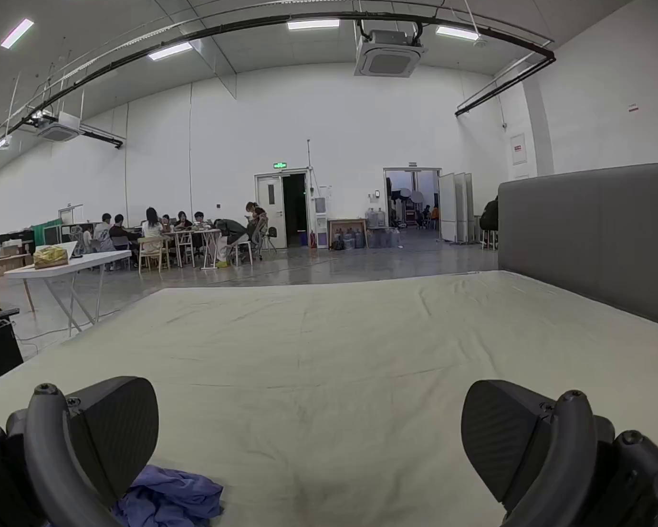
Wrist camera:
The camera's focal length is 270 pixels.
Depth comparison between the spot at 547,256 and the spot at 135,96: which is farther?
Answer: The spot at 135,96.
Please report the distance between the lens and the spot at 136,184. Use centimetres.
Answer: 691 cm.
Compute the depth of the spot at 87,236 in camera coordinates. Use centimetres.
Answer: 462 cm.
Is the spot at 238,425 at less than 20 cm from the camera? Write 1 for yes and 0 for no.
Answer: 0
For this image, determine the depth of the spot at 412,200. Use centimetres.
Answer: 816 cm.
